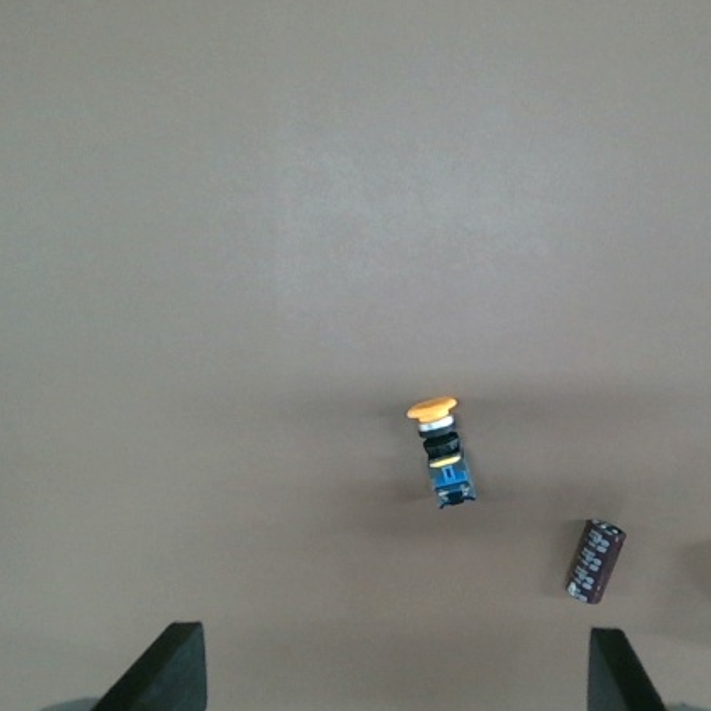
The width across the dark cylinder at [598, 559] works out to 3 cm.
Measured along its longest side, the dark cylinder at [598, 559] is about 6 cm.
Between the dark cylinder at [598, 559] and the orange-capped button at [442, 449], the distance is 15 cm.
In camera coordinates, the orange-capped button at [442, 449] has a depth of 49 cm.
